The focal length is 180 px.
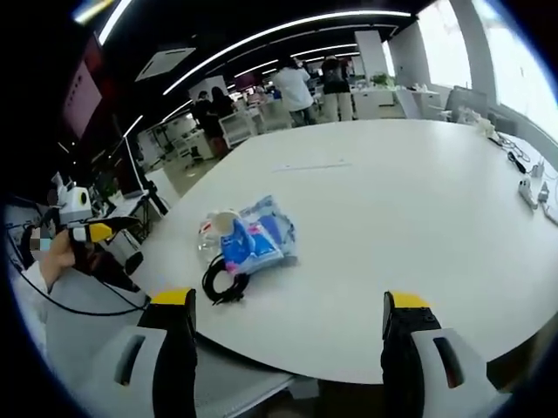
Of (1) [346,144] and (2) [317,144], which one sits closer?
(1) [346,144]

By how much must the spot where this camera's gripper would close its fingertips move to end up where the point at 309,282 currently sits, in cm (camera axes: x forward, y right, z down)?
(17.0, 2.5, 6.4)

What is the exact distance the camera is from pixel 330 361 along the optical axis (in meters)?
0.184

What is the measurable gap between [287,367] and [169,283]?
0.353 m

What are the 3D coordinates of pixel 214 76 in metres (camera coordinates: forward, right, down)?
(4.219, -2.266, -4.235)

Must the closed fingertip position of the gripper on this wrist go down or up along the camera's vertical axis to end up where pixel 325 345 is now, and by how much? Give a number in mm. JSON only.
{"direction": "down", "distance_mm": 131}

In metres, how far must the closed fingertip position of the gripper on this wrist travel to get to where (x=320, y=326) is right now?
0.158

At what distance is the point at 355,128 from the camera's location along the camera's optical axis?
0.861 m

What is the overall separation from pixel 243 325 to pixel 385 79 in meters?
3.764

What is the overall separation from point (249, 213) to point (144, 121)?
6.196 meters

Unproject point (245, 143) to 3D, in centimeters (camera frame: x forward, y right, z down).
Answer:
(118.1, -29.2, -47.7)

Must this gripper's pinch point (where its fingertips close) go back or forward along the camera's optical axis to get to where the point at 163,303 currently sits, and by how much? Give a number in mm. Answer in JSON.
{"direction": "back", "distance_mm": 54}

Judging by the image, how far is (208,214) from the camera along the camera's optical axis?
0.520 m

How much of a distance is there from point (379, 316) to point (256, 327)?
0.191 m

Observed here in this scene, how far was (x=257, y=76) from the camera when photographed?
9.377 feet

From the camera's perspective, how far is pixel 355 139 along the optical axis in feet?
2.395

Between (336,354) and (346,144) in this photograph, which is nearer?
(336,354)

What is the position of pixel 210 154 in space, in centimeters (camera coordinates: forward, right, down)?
(406.1, -188.8, -141.6)

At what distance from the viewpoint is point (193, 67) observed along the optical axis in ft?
10.299

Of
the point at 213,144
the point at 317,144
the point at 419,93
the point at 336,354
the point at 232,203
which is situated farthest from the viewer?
the point at 213,144

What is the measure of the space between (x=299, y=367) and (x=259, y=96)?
12.928 feet

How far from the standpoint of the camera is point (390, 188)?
423 millimetres

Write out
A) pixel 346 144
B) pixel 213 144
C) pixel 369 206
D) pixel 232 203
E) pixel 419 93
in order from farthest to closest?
pixel 213 144, pixel 419 93, pixel 346 144, pixel 232 203, pixel 369 206

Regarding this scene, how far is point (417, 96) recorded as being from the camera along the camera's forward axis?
2.015 m

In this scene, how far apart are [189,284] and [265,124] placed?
12.581 feet

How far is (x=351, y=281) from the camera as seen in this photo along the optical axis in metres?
0.274

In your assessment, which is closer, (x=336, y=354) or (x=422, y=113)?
(x=336, y=354)
